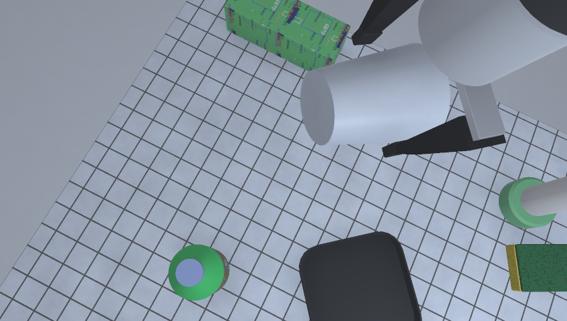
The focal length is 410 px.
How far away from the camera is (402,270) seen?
624 mm

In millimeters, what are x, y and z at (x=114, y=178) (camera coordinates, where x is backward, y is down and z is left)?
(-637, 27, 262)

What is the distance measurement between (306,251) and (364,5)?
4.512ft

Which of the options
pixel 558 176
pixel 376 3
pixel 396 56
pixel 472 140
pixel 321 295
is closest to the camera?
pixel 472 140

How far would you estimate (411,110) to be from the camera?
13.29 inches

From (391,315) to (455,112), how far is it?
34.8 centimetres

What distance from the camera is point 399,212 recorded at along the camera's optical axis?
64.9cm

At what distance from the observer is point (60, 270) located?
23.59 inches

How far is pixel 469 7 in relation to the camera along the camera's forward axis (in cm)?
20.8

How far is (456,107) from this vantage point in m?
0.70

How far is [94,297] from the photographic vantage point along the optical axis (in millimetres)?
593

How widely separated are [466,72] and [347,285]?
1.468 feet

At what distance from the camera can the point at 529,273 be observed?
606 millimetres

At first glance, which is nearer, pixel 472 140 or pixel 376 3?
pixel 472 140

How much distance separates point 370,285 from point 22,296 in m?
0.50

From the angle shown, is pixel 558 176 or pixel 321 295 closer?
pixel 321 295

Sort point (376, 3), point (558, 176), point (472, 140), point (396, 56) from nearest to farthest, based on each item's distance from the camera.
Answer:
point (472, 140)
point (376, 3)
point (396, 56)
point (558, 176)

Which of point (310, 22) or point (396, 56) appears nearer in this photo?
point (396, 56)

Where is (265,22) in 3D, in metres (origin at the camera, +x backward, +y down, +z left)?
(-0.639, -0.214, 0.027)

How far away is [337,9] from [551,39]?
1598 mm

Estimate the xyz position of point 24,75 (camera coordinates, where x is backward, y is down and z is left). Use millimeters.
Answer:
(-1537, -315, 966)

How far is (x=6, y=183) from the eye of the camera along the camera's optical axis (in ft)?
4.71

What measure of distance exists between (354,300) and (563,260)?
1.043ft
